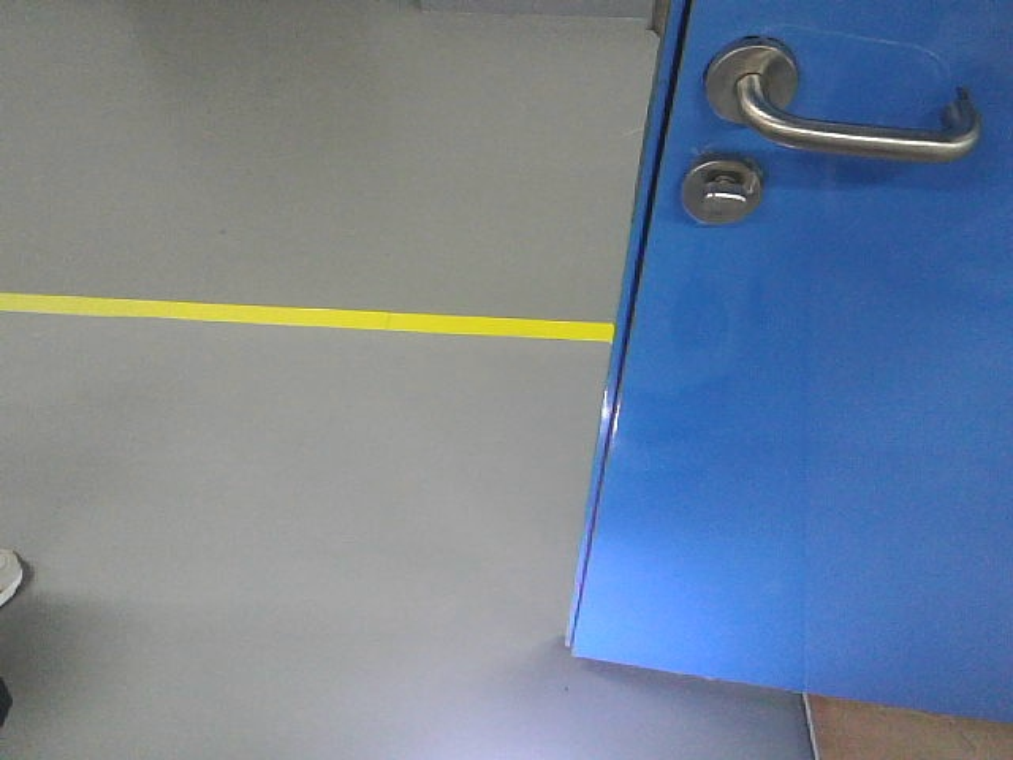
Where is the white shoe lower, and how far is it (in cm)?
(11, 570), 131.6 cm
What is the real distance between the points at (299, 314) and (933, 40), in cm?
151.0
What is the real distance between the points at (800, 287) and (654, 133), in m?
0.174
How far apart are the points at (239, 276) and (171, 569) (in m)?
0.764
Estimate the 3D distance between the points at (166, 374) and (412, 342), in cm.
53.7
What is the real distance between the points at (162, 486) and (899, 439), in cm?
131.5
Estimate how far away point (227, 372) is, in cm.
168.3
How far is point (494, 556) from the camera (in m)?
1.395
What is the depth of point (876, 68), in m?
0.463
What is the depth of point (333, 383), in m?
1.650
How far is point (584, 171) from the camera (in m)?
2.096
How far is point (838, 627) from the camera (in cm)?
101.8
